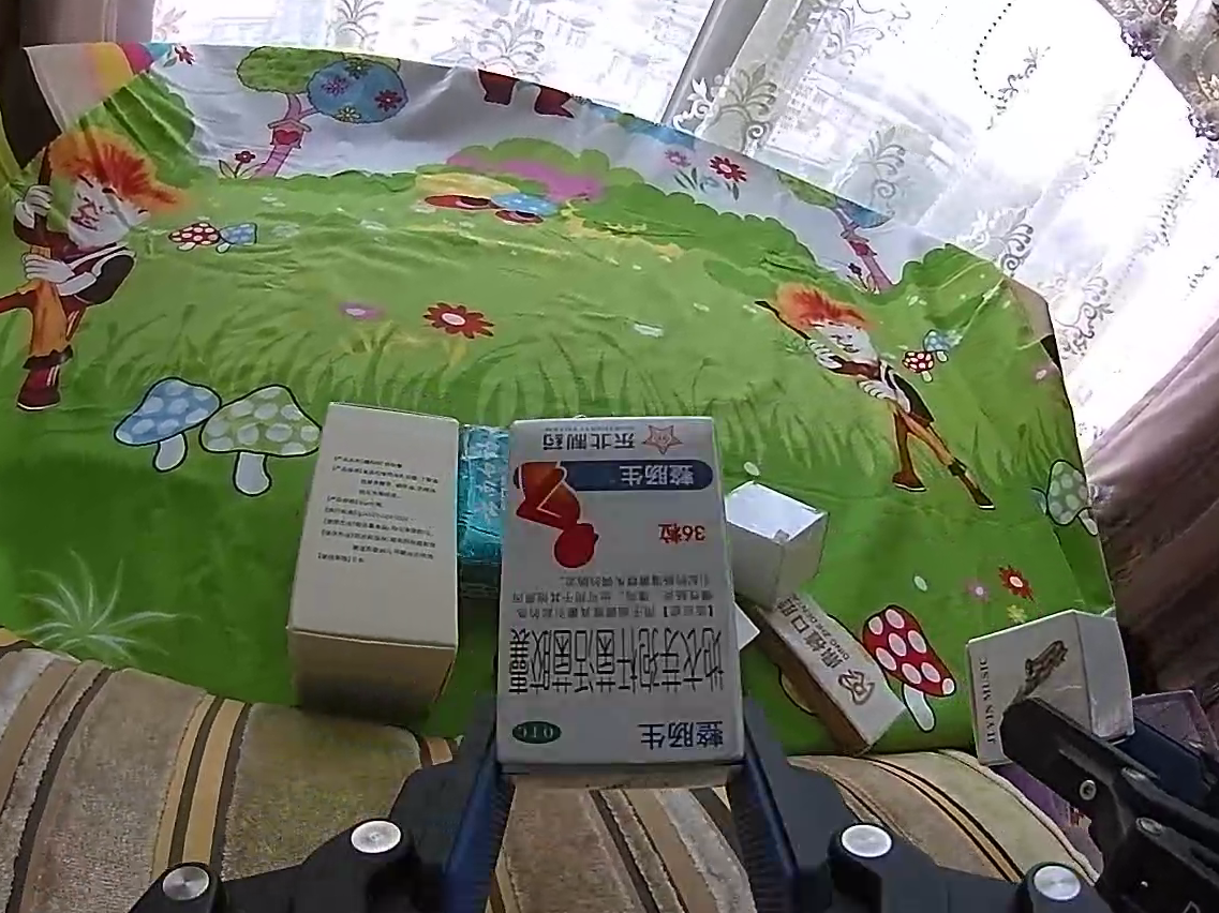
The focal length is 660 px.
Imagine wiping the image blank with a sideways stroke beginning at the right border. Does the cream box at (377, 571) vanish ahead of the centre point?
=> No
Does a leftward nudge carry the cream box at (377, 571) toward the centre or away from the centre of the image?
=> Away from the centre
